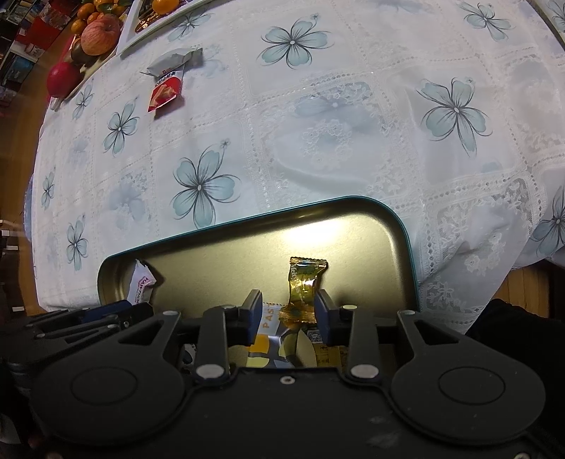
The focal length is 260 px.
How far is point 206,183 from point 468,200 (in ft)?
0.770

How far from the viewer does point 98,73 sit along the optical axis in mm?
322

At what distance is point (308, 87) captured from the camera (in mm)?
223

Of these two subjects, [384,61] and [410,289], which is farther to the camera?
[384,61]

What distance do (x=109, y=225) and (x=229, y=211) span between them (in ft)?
0.593

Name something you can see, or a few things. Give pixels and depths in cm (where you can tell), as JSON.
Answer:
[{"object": "white Hawthorn packet", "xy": [141, 282], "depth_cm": 24.0}, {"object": "gold-wrapped candy", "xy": [304, 282]}, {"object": "grey packet", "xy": [174, 60], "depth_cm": 24.4}, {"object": "red snack packet", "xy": [164, 88], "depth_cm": 25.4}, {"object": "yellow-white pastry packet", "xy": [268, 317]}, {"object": "teal-rimmed gold tin tray", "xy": [370, 247], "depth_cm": 20.0}]

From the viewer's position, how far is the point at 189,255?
23.9cm

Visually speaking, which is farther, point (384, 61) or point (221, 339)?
point (384, 61)

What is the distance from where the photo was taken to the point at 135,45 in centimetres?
30.0

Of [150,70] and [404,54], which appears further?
[150,70]

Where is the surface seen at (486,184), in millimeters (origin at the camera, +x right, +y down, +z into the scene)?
(170, -41, 179)

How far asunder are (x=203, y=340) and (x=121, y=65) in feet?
1.521

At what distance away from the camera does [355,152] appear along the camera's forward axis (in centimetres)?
20.9

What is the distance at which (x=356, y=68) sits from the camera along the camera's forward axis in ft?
0.695

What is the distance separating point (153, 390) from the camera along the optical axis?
45mm

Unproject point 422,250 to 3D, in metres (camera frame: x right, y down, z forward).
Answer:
(0.104, 0.014, 0.188)

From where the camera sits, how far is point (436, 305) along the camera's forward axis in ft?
0.667

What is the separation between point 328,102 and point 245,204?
0.120 meters
